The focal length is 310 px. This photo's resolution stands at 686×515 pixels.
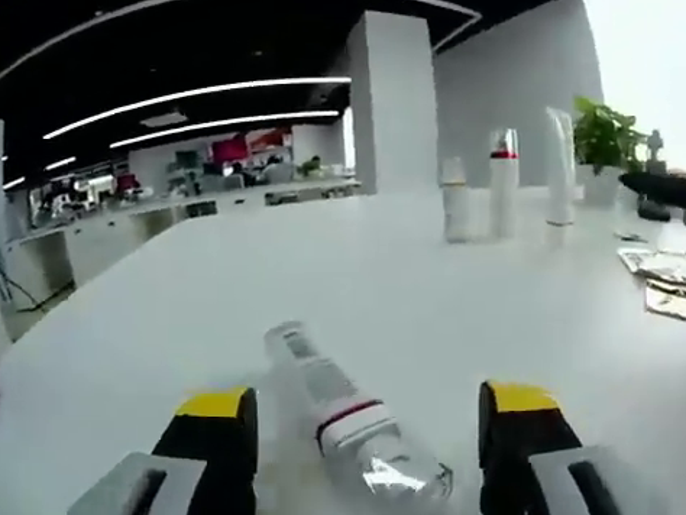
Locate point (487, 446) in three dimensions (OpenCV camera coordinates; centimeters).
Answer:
(4.1, 5.5, 6.9)

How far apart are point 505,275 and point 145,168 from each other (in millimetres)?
6168

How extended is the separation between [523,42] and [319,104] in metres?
3.635

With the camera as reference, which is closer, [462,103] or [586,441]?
[586,441]

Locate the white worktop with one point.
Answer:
(172, 318)

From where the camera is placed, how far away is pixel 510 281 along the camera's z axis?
25.9 centimetres

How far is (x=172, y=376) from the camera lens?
0.532 feet

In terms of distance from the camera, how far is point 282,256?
407mm

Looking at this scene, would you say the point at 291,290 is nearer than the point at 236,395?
No

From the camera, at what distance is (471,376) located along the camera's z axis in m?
0.147

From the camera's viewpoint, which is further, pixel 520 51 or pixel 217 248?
pixel 520 51

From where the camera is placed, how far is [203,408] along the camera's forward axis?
84 mm

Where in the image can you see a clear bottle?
(349, 418)

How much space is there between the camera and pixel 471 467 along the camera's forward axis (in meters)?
0.091

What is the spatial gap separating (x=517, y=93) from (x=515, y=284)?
120.00 inches

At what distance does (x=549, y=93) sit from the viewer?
1937 mm

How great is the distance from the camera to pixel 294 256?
40.2 cm

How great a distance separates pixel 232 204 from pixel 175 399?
2.307 meters

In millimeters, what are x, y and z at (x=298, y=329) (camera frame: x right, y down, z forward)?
(-24, 38, 159)
